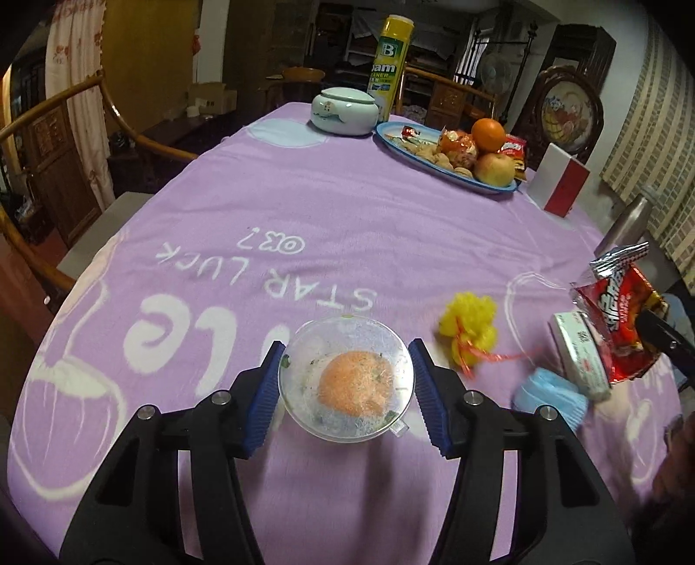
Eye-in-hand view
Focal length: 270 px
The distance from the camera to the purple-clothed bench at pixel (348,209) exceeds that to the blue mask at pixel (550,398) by 5.8 inches.
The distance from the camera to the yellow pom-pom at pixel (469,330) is 6.5 inches.
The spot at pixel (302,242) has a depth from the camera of 9.4 inches.
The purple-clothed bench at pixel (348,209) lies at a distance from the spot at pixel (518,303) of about 8.3 inches.
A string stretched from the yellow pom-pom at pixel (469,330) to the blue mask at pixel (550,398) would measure 3.4 inches.
